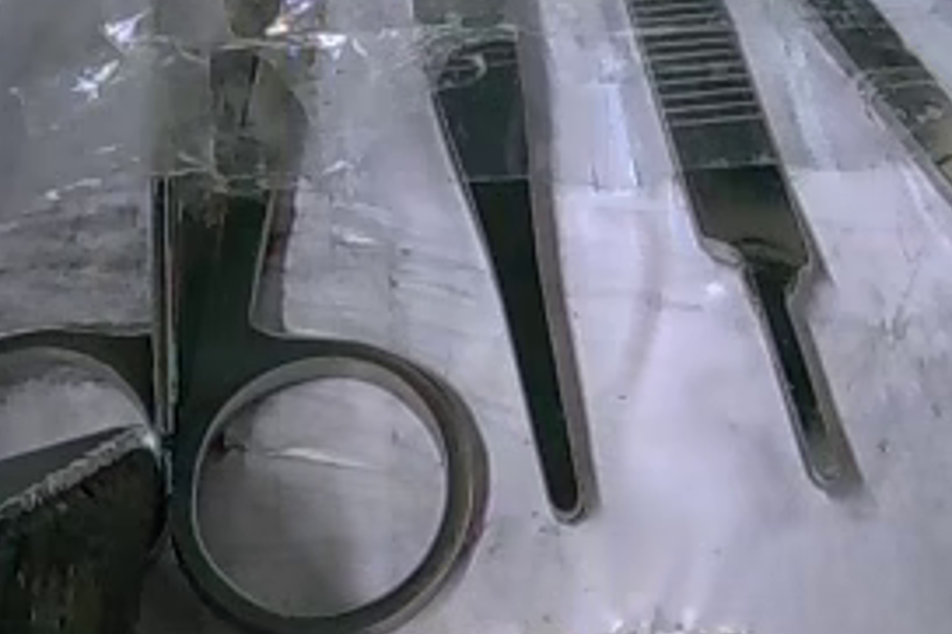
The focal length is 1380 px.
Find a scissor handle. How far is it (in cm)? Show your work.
Location: (281, 362)
Edges: (172, 476), (481, 515)
Span in pixels = sqrt((481 - 172)**2 + (515 - 476)**2) = 311 px
Real span ~ 2.3 cm
Depth = focal length * real span / span in pixels = 1380 * 2.3 / 311 = 10.2 cm
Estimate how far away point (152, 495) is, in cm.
9.7
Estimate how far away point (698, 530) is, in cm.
10.0
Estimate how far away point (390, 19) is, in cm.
13.2
